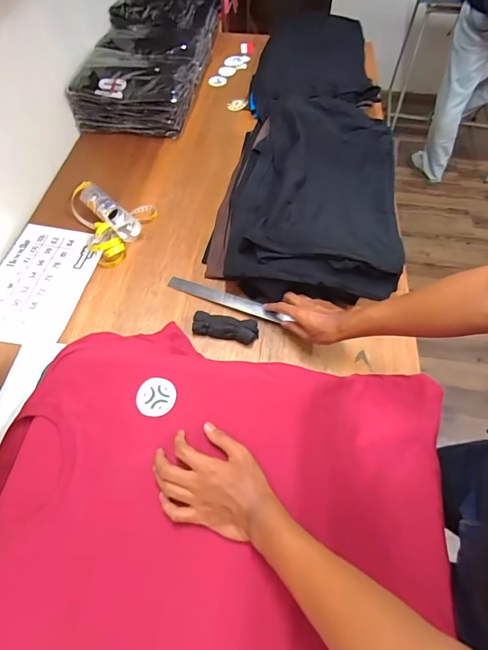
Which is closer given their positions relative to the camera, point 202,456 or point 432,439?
point 202,456

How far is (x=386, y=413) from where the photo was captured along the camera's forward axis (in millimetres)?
681

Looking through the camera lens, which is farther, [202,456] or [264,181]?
[264,181]

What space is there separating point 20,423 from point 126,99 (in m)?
0.832

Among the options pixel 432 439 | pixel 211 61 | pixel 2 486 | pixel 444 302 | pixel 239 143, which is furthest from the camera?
pixel 211 61

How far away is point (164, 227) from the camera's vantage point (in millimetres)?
887

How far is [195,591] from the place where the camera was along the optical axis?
1.658 feet

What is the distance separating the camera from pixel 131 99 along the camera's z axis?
95.0 centimetres

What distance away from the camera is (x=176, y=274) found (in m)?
0.831

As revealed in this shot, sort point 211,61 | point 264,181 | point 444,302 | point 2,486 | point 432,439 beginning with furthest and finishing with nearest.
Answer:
point 211,61
point 264,181
point 432,439
point 2,486
point 444,302

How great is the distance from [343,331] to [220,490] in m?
0.305

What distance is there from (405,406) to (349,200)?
0.413m

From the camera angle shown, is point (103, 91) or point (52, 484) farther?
point (103, 91)

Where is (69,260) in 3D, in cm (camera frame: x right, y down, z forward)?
(-39.3, -15.1, 84.6)

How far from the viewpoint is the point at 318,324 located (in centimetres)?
66.4

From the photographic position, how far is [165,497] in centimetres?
52.2

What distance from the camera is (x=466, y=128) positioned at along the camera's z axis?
221.7 cm

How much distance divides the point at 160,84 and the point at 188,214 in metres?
0.377

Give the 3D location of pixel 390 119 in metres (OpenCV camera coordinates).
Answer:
(0.913, -1.294, 2.243)

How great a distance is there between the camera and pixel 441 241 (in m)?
1.918

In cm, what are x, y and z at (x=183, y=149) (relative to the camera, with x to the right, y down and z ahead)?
(-17.2, -50.0, 102.4)

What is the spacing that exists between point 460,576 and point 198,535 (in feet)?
1.160

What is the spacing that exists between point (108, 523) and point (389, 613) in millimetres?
359
